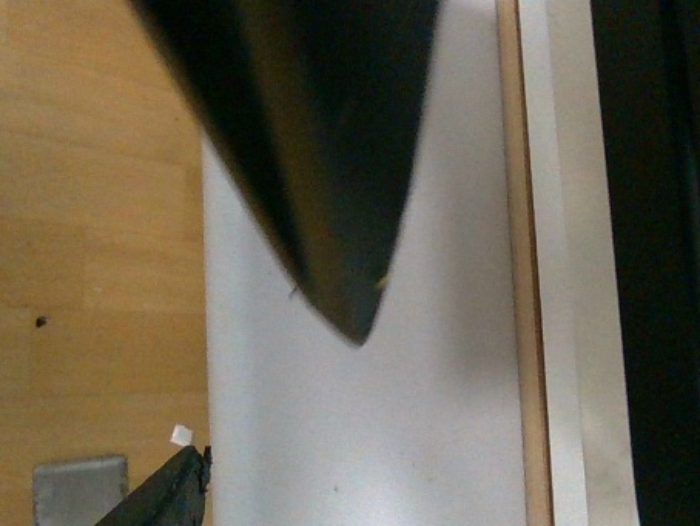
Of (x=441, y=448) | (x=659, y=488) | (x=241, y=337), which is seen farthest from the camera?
(x=441, y=448)

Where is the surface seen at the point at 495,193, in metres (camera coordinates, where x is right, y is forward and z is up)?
(0.076, 0.321, 0.036)

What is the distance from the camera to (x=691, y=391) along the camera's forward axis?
0.301 feet

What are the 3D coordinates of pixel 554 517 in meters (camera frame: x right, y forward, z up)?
(0.101, 0.289, -0.125)

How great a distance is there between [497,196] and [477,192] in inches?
0.61

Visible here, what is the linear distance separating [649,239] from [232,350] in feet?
0.525

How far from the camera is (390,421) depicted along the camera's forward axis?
0.845 ft

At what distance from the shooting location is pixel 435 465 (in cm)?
26.6

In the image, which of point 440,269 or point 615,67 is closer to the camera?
point 615,67

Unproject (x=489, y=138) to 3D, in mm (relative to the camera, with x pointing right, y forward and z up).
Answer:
(73, 324, 65)

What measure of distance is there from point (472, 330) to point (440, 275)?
0.033 meters

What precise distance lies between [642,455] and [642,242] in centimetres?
3.6

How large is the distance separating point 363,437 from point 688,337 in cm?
17.3

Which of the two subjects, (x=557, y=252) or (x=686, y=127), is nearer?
(x=686, y=127)

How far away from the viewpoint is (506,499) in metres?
0.286

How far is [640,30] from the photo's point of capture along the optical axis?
0.107m

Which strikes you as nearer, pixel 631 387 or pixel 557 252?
pixel 631 387

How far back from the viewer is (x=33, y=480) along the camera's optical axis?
2.738 ft

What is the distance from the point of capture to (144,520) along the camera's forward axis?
78mm

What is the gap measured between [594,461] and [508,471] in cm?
16.7

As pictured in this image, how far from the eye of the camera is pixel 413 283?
0.278 m

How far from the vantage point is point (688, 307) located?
0.309 ft

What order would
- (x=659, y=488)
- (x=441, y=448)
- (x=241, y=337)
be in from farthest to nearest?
(x=441, y=448)
(x=241, y=337)
(x=659, y=488)
